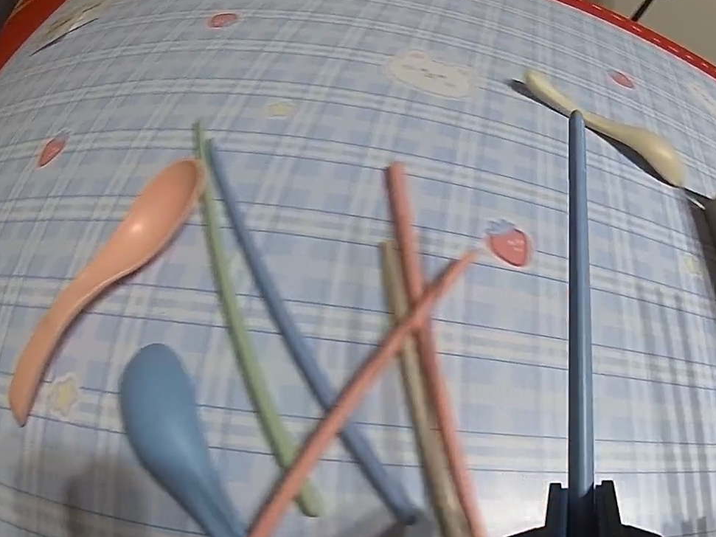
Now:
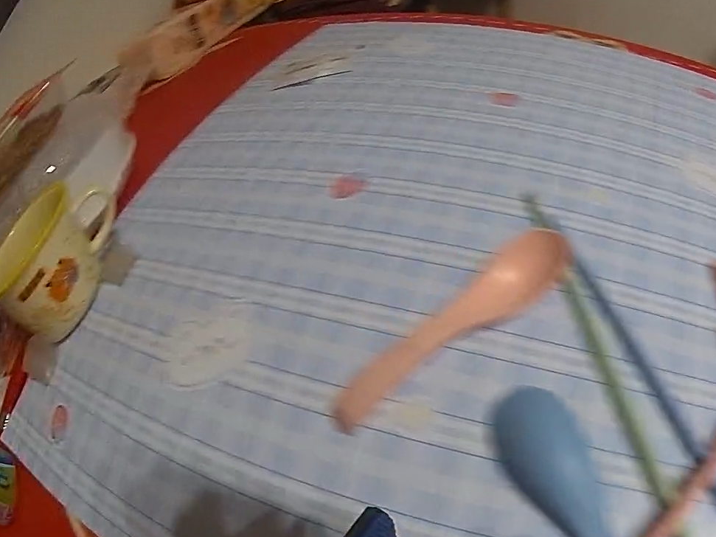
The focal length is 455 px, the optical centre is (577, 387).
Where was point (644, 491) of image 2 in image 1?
[265, 453]
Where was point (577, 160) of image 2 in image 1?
[267, 72]
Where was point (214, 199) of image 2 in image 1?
out of view
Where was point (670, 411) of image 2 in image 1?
[298, 351]
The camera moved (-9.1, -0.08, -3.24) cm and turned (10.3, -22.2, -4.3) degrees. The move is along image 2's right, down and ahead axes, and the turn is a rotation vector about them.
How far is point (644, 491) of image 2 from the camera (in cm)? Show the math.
In image 1: (265, 453)
Lens distortion: too large to triangulate
Depth by eye ≈ 20.5 cm
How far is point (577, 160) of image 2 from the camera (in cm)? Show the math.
In image 1: (267, 72)
Lens distortion: too large to triangulate
Depth by eye ≈ 30.3 cm
